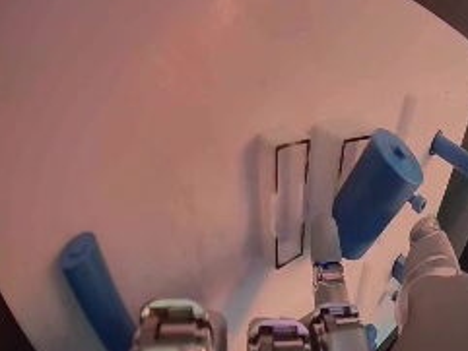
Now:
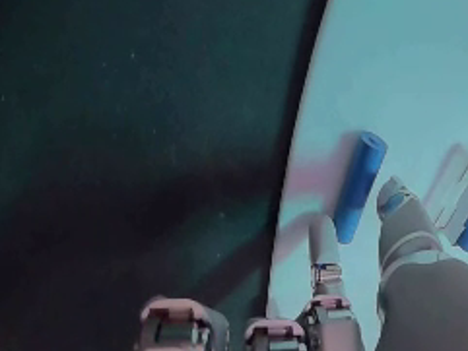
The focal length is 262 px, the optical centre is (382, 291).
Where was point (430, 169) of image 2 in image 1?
[228, 199]
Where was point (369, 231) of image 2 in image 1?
hidden
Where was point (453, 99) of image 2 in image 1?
[201, 89]
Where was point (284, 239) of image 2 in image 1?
out of view
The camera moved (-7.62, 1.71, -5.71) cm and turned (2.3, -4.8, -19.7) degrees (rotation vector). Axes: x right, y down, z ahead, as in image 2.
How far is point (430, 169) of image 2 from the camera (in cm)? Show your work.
Match in image 1: (228, 199)
Lens distortion: too large to triangulate
Depth ≈ 16.4 cm
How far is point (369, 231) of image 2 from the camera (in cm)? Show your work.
Match in image 1: hidden, so can't triangulate
Depth ≈ 17.5 cm
